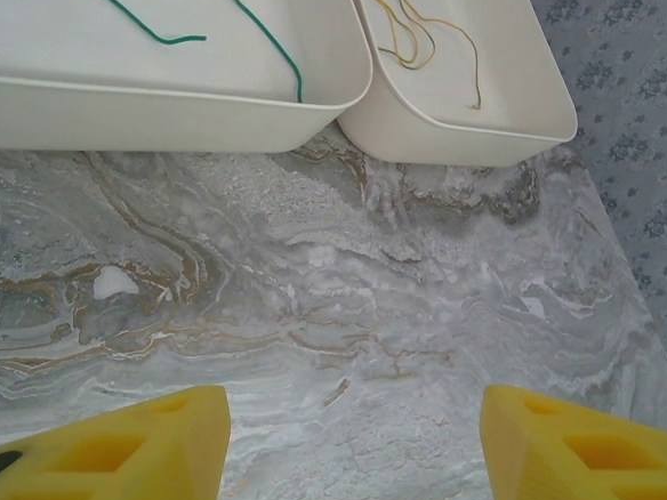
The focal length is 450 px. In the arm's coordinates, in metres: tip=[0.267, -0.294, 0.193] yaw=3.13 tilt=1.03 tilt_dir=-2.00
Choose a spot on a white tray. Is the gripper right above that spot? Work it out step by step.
White tray: at (49, 33)
Where the gripper would land: (163, 438)
Offset right in the picture ≈ -0.104 m
Offset up in the picture ≈ 0.214 m
Picture right, in the arm's axes = (cos(yaw), sin(yaw)) = (cos(3.13), sin(3.13)) = (-1.000, 0.012)
Picture up, in the arm's axes = (-sin(yaw), cos(yaw)) = (-0.012, -1.000)
Move = offset right × picture right + offset up × picture up = -0.104 × (-1.000, 0.012) + 0.214 × (-0.012, -1.000) = (0.101, -0.215) m
Target = tip + move = (0.267, -0.294) + (0.101, -0.215) = (0.368, -0.509) m
Distance to move = √(0.101² + (-0.215)²) = 0.238 m
Lined up (within 0.02 m)? 0.238 ≥ 0.02, so no
